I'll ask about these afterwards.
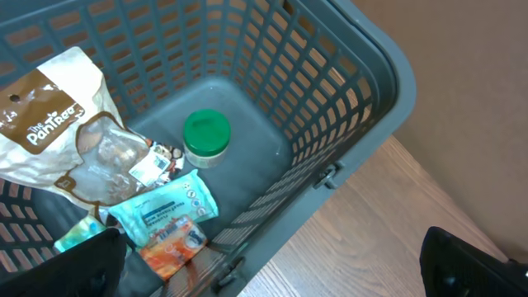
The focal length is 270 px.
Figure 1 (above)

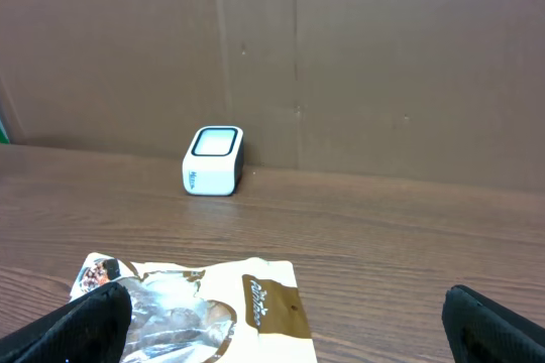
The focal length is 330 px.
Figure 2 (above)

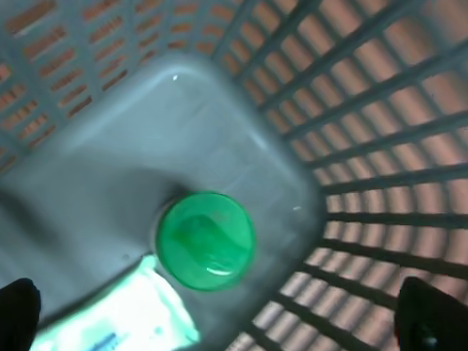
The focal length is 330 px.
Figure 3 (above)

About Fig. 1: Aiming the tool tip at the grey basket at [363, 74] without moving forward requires 0.108 m right and 0.016 m up.
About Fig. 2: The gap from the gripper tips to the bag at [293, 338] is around 0.223 m.
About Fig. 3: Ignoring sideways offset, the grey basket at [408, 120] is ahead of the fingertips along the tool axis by 0.132 m.
